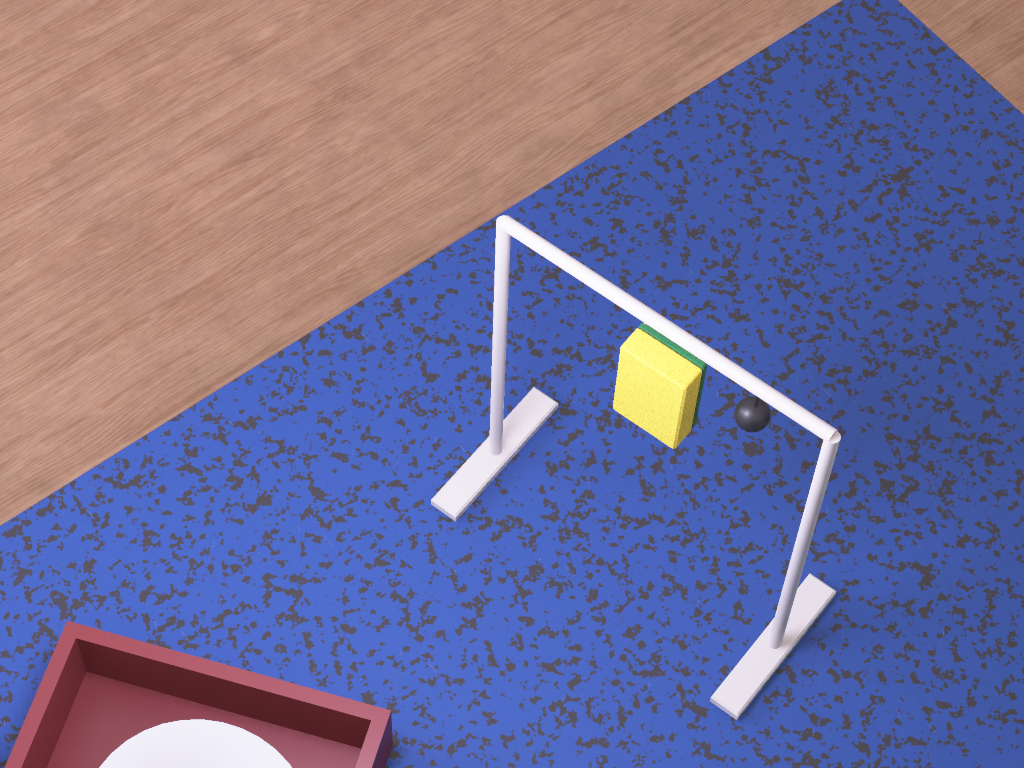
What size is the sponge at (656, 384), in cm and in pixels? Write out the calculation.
Actual size ~ 8.0 cm
Opposite edges: (619, 359), (697, 411)
Size in the image = sqrt((697 - 619)**2 + (411 - 359)**2) = 94 px
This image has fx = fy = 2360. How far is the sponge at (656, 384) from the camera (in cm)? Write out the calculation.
Depth = focal length * actual size / size in the image = 2360 * 8.0 / 94 = 200.9 cm
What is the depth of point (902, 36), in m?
2.549
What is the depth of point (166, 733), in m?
2.023
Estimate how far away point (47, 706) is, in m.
2.045
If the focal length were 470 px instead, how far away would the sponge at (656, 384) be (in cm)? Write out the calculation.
Depth = focal length * actual size / size in the image = 470 * 8.0 / 94 = 40.0 cm
